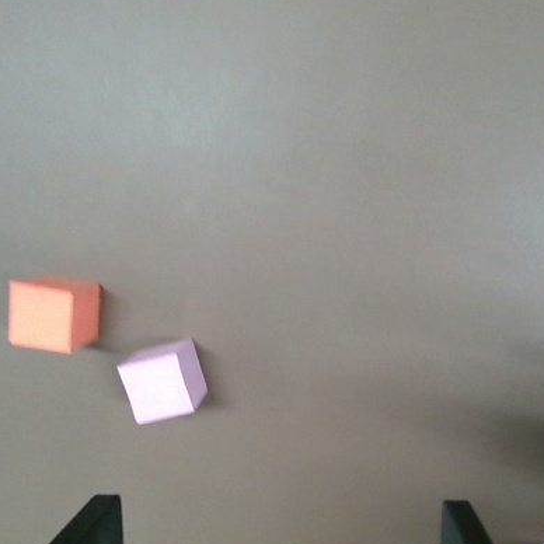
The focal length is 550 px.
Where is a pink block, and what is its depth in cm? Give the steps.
Location: (164, 383)
Edge pixels: (126, 393), (201, 371)
Apparent span = sqrt((201 - 126)^2 + (393 - 371)^2) = 78 px
True span: about 7.8 cm
Distance = focal length * true span / apparent span = 550 * 7.8 / 78 = 55.0 cm
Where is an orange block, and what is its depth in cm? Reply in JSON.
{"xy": [55, 310], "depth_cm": 50.9}
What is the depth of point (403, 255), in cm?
54.9
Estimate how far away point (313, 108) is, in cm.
51.9
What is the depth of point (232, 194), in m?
0.539
